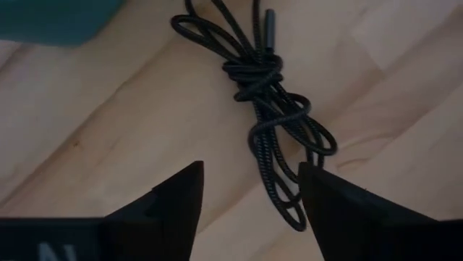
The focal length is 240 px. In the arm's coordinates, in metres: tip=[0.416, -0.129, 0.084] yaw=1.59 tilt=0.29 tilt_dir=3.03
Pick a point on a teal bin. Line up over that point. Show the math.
Teal bin: pixel (45, 22)
Spot straight below the gripper: (241, 148)
Error right in the picture ≈ -0.118 m
Error up in the picture ≈ 0.083 m
Picture right, in the arm's axes = (cos(yaw), sin(yaw)) = (cos(1.59), sin(1.59)) = (-0.019, 1.000)
Picture up, in the arm's axes = (-sin(yaw), cos(yaw)) = (-1.000, -0.019)
Move = error right · picture right + error up · picture up = -0.118 · (-0.019, 1.000) + 0.083 · (-1.000, -0.019) = (-0.081, -0.120) m
New position = tip + move = (0.416, -0.129) + (-0.081, -0.120) = (0.335, -0.249) m
Length of the move = √((-0.081)² + (-0.120)²) = 0.145 m
Lined up to begin with (within 0.02 m)? 0.145 ≥ 0.02, so no
